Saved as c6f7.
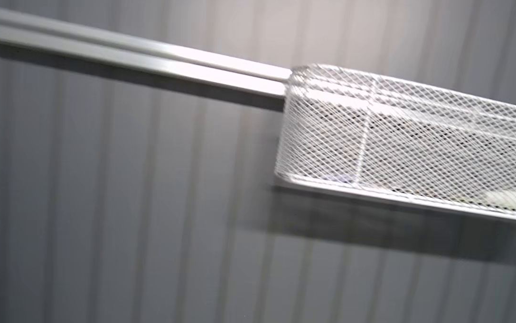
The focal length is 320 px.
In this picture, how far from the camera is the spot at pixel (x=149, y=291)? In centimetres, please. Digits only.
41.7
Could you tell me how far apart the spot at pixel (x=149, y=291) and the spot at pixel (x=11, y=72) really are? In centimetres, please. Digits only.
29.5
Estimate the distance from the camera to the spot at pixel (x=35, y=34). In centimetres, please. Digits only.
37.8
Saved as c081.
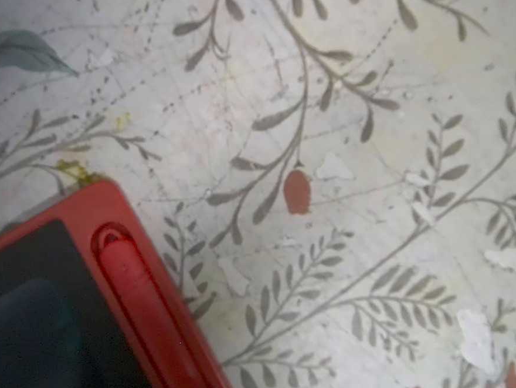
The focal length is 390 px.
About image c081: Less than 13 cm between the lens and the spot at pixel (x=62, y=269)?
Yes
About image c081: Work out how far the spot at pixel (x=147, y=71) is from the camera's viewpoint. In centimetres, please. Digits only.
9.5
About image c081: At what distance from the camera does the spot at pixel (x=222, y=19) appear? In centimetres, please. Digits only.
9.8
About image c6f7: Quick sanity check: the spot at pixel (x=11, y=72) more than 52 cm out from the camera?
No
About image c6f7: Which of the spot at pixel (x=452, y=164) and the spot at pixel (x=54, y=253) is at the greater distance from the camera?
spot at pixel (x=54, y=253)
